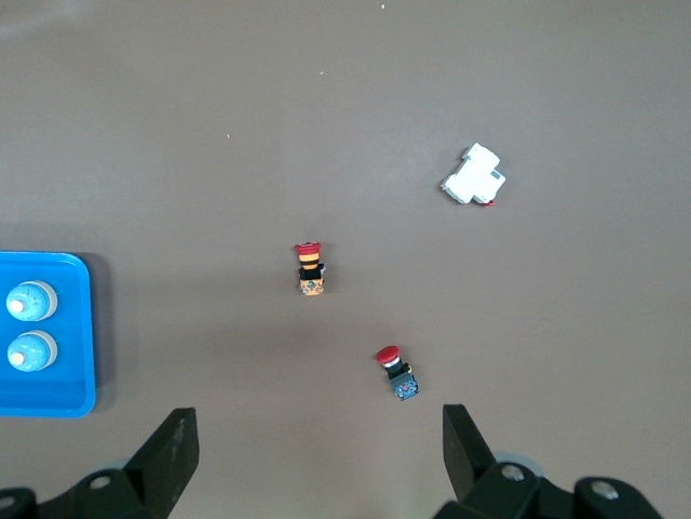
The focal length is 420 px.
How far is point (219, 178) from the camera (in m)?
0.641
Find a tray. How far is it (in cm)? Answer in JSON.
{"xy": [65, 336], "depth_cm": 67.6}
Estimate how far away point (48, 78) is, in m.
0.629
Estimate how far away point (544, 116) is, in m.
0.615
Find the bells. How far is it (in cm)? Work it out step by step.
Location: (29, 301)
Endpoints: (31, 280), (31, 321)
Span in the image = 321 - 280 = 41 px
Actual span ≈ 6.4 cm
Depth = focal length × actual span / span in the image = 420 × 6.4 / 41 = 65.6 cm
